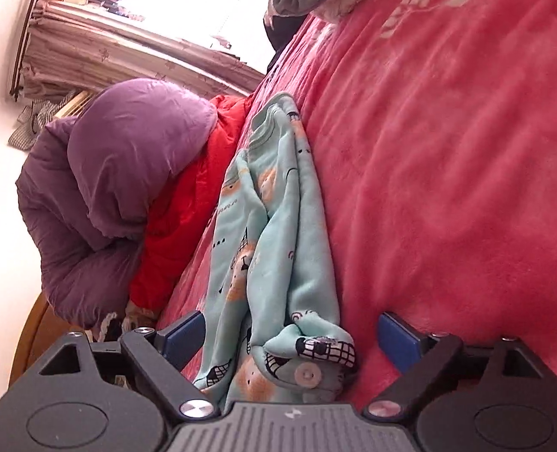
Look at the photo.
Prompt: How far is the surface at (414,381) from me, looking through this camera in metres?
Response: 0.06

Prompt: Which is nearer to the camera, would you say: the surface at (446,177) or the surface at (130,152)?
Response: surface at (446,177)

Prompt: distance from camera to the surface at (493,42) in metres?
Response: 0.12

